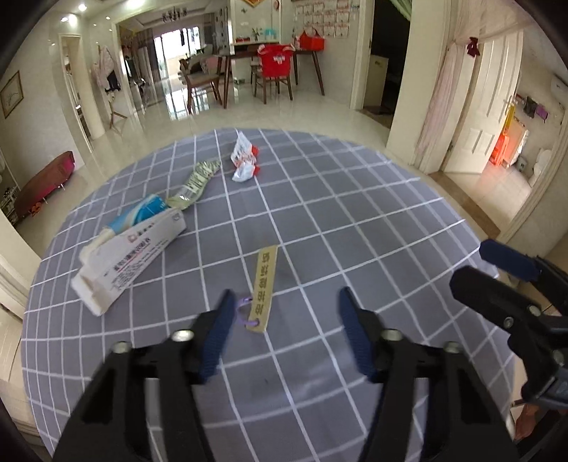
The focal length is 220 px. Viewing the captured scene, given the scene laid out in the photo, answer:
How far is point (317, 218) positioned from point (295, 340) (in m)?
0.100

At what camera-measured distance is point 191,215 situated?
18.6 centimetres

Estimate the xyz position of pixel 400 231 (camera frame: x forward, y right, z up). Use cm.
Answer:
(17.2, 10.1, 0.6)

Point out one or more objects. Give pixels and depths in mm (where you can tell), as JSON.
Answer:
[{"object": "maroon bench", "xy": [43, 181]}, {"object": "counter", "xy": [355, 220], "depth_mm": 180}, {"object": "red-draped chair", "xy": [273, 71], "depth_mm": 1994}]

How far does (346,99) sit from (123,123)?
3.437m

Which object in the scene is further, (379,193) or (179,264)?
(379,193)

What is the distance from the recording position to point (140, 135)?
78.61 inches

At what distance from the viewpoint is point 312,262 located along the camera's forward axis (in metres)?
0.155

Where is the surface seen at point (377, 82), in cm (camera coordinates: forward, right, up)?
(205.5, 115.8, 195.1)

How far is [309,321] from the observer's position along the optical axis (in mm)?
128

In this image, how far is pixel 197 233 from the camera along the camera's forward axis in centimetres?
17.3

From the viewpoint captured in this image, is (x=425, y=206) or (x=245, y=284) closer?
(x=245, y=284)

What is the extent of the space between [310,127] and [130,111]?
3292 millimetres

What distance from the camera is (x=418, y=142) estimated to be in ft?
4.333

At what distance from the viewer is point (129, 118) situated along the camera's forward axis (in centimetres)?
262.5

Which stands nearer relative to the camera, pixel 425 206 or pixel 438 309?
pixel 438 309

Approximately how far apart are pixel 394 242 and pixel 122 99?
434.7 centimetres

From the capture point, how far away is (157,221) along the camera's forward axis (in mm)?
147
